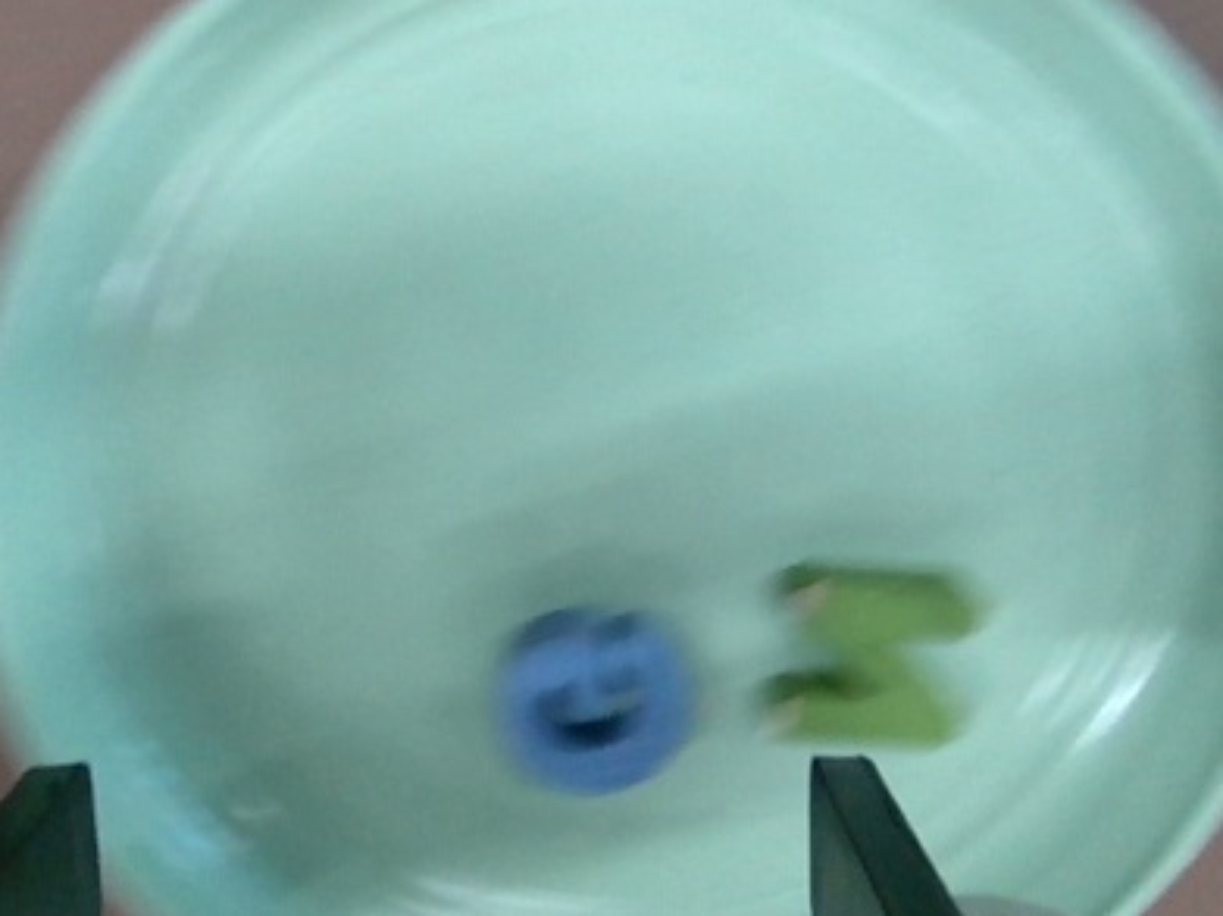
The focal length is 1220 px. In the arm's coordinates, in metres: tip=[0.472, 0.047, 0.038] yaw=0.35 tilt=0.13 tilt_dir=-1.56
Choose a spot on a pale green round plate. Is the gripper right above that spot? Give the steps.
Pale green round plate: at (611, 223)
Where the gripper would land: (474, 641)
Offset right in the picture ≈ 0.023 m
Offset up in the picture ≈ 0.069 m
Picture right, in the arm's axes = (cos(yaw), sin(yaw)) = (cos(0.35), sin(0.35)) = (0.939, 0.343)
Picture up, in the arm's axes = (-sin(yaw), cos(yaw)) = (-0.343, 0.939)
Move = offset right * picture right + offset up * picture up = 0.023 * (0.939, 0.343) + 0.069 * (-0.343, 0.939) = (-0.002, 0.073) m
Goal = tip + move = (0.472, 0.047) + (-0.002, 0.073) = (0.470, 0.120) m
Distance to move = sqrt((-0.002)^2 + 0.073^2) = 0.073 m
Lined up (within 0.02 m)? 0.073 >= 0.02, so no
